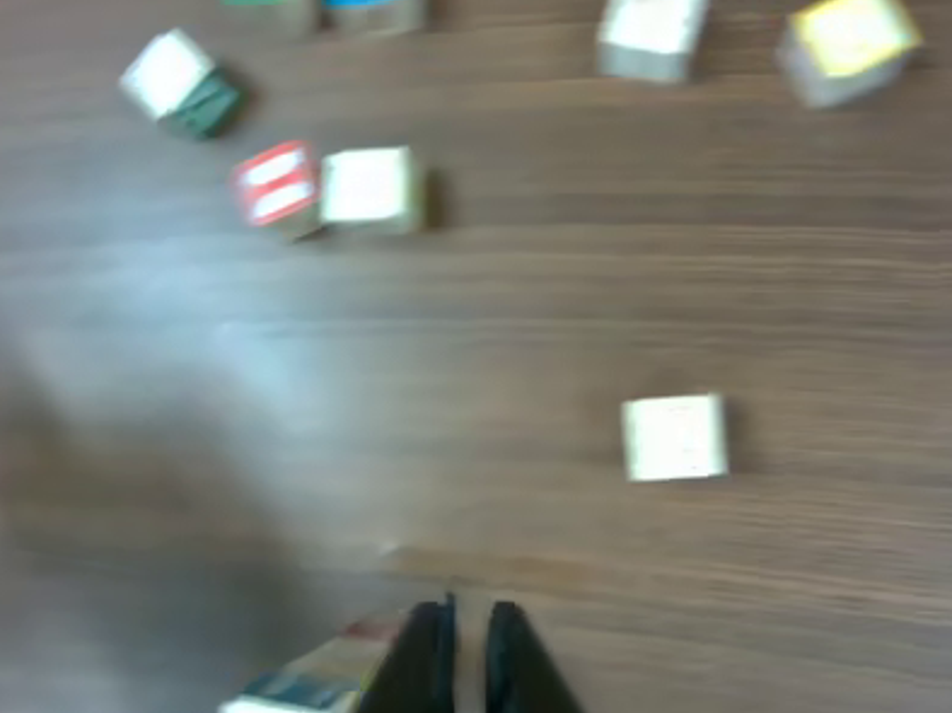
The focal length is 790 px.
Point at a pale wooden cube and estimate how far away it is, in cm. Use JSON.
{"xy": [375, 187], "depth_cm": 32.7}
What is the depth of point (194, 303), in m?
0.372
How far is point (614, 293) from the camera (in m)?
0.332
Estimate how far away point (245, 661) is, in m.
0.349
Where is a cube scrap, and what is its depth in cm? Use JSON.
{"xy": [172, 83], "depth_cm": 35.3}
